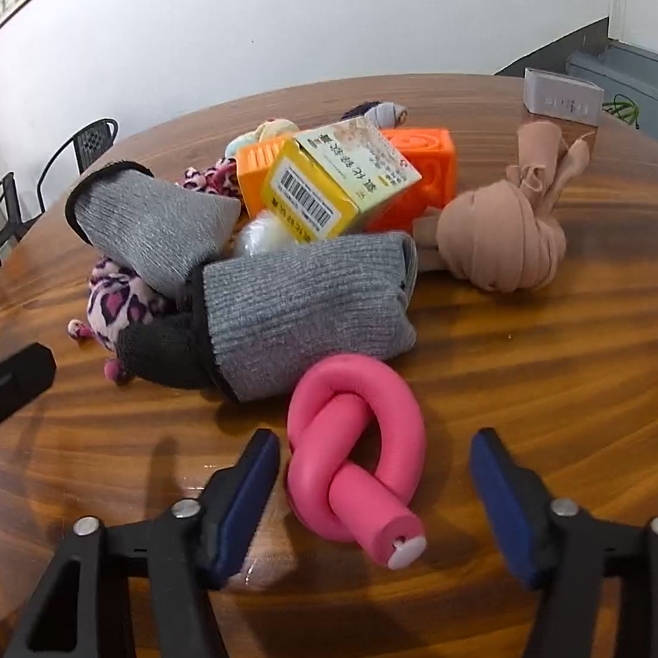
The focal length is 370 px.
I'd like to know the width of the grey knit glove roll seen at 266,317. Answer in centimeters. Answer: About 5.2 cm across.
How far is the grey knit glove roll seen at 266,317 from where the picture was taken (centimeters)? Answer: I'd estimate 11.7 cm.
